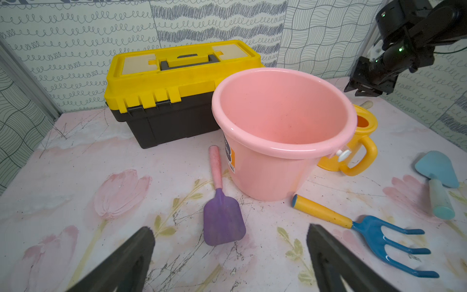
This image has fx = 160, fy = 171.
In the left-right direction, how far is the blue fork located at (x=372, y=223) from the fingers?
[a] left: 25.9 cm
[b] right: 25.9 cm
[b]
How far is it, along the gripper's heading, from the fingertips to the blue fork located at (x=372, y=223)?
[a] 20.7 cm
[b] 30.3 cm
[c] 14.1 cm
[d] 44.3 cm
[c]
